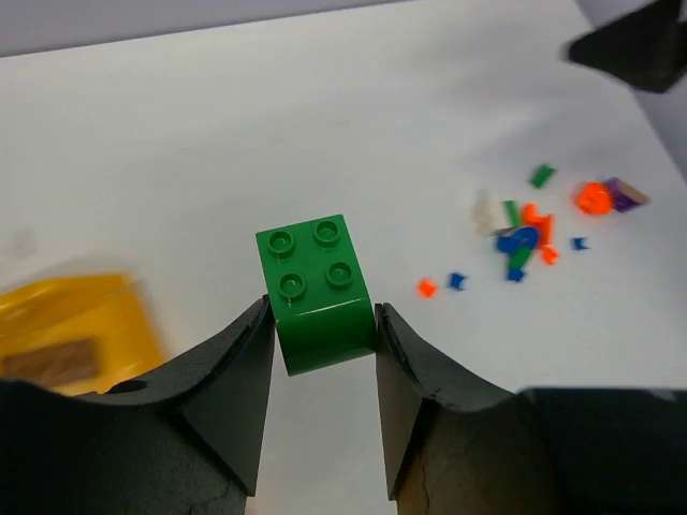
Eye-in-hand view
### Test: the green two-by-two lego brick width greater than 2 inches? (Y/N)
N

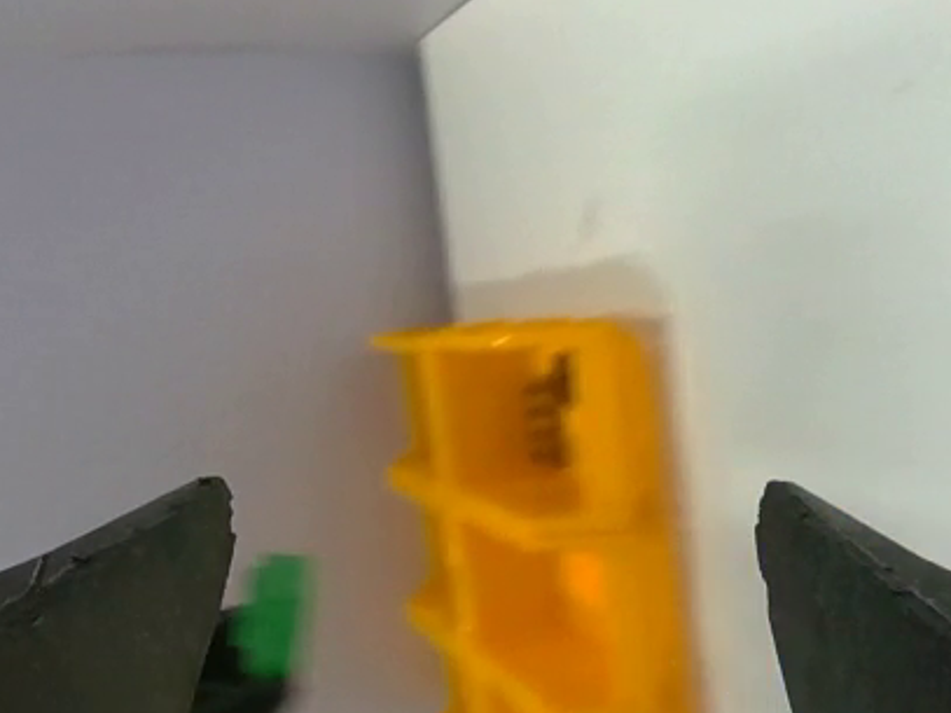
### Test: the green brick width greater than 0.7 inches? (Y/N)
Y

